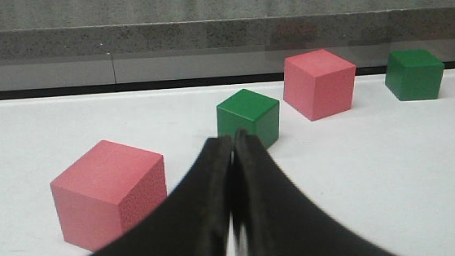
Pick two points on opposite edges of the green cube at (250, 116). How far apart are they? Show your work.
Physical size ≈ 6.8 cm
Endpoints: (216, 107), (278, 124)
Apparent size = √((278 - 216)² + (124 - 107)²) = 64 px
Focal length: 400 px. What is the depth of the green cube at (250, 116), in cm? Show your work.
Distance = focal length · physical size / apparent size = 400 · 6.8 / 64 = 42.5 cm
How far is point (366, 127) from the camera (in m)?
0.453
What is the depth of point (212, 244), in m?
0.062
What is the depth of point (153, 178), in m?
0.316
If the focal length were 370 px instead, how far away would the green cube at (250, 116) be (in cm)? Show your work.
Distance = focal length · physical size / apparent size = 370 · 6.8 / 64 = 39.3 cm
